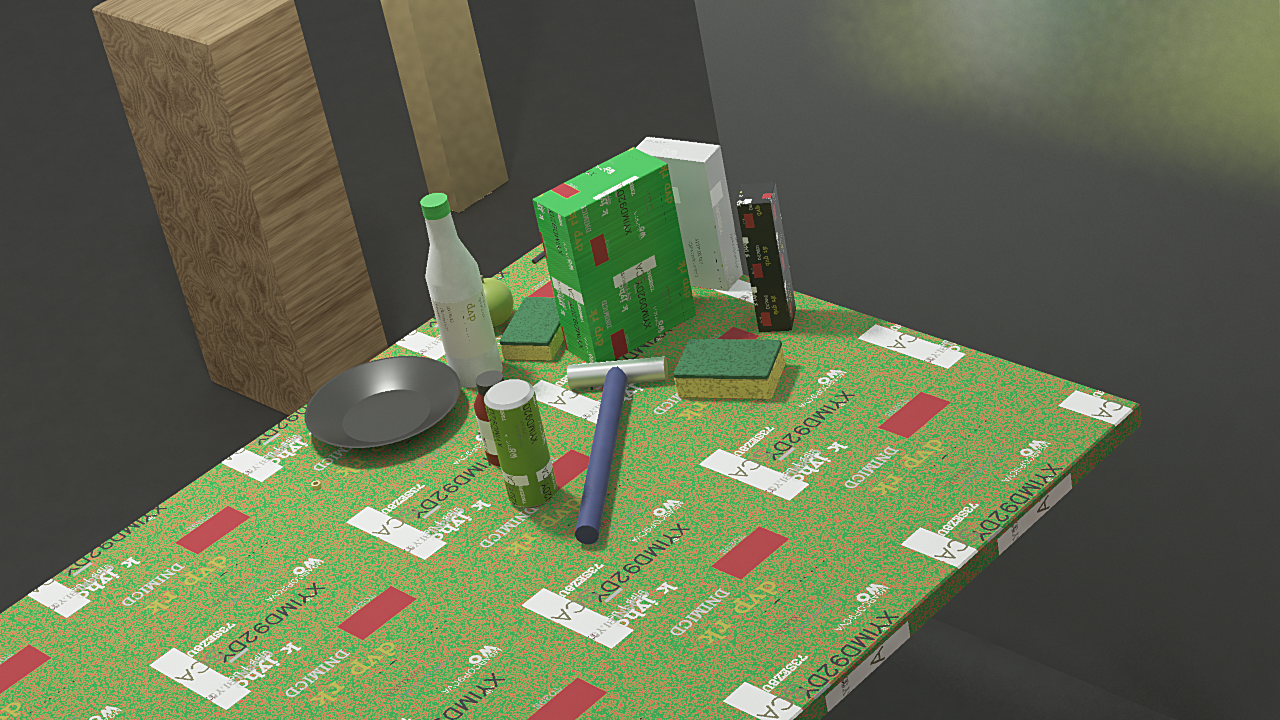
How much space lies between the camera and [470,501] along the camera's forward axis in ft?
8.72

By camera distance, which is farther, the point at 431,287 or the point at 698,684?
the point at 431,287

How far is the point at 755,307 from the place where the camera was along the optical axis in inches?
110.96

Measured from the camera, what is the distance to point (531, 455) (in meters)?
2.59

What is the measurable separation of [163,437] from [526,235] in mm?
793

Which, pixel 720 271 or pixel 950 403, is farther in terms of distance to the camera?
pixel 720 271

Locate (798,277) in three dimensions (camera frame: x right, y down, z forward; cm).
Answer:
(21.2, -11.0, 333.9)

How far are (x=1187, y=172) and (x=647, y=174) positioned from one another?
1.965ft

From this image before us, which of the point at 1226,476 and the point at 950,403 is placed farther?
the point at 1226,476

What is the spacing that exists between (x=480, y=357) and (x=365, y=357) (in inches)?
56.04

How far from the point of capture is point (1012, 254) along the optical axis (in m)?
3.03

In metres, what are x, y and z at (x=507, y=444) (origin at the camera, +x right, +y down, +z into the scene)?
(-0.137, 0.087, 2.583)

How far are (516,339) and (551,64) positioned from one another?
242.8 cm

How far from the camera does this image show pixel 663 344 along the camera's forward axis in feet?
9.35

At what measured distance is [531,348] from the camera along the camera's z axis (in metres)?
2.86

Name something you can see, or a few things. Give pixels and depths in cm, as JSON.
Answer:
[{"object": "plate", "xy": [382, 401], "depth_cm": 284.6}, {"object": "sponge", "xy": [729, 368], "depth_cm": 272.6}]

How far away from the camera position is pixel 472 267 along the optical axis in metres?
2.78

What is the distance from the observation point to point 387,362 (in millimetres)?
2880
